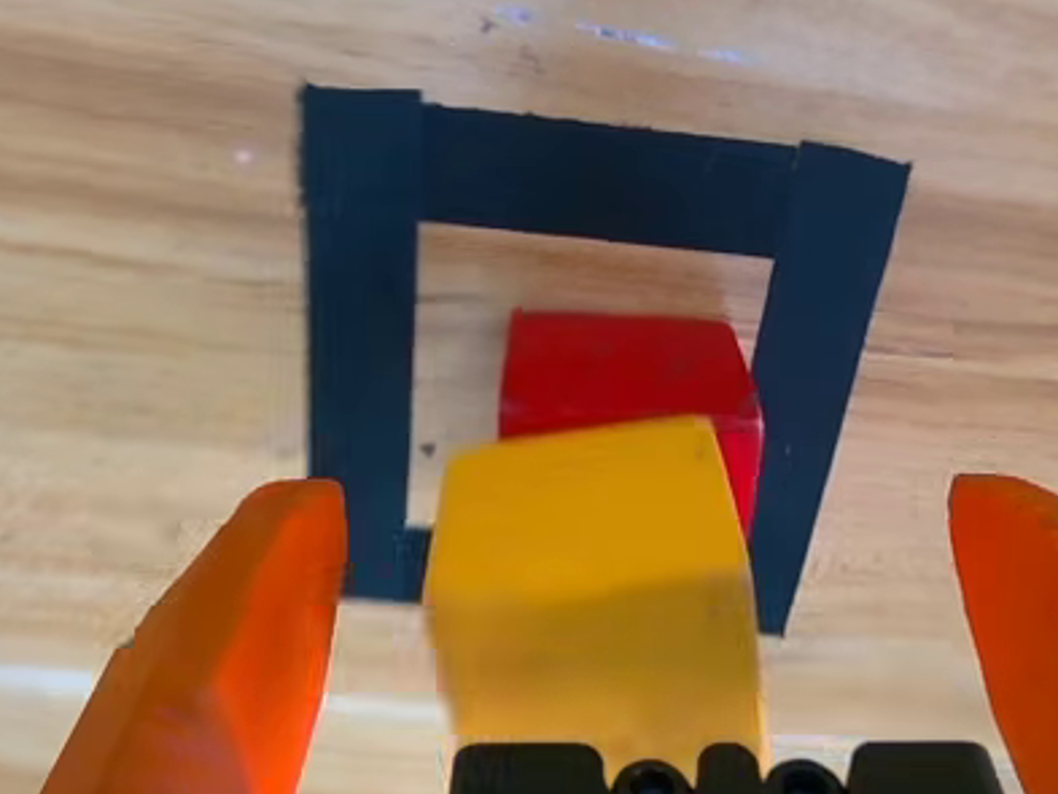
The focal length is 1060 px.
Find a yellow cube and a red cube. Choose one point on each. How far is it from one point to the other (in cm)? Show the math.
Yellow cube: at (593, 620), depth ~ 12.5 cm
Red cube: at (582, 367), depth ~ 17.0 cm
Difference in the image plane ~ 3.4 cm
Depth difference = 17.0 - 12.5 = 4.5 cm
Total distance = sqrt(difference in the image plane**2 + depth difference**2) = sqrt(3.4**2 + 4.5**2) = 5.6 cm
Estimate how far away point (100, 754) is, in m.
0.094
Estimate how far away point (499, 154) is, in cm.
17.6
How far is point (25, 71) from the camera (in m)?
0.168
